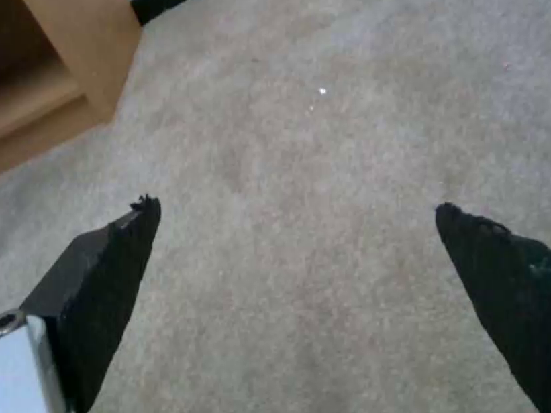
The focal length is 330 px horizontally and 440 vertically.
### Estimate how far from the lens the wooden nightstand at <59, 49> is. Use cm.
51.6 cm

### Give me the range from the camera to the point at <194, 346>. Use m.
0.297 m

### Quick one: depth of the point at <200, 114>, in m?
0.502 m

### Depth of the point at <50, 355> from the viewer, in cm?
6.8 cm

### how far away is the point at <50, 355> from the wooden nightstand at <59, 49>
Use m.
0.580 m

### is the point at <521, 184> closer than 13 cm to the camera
No

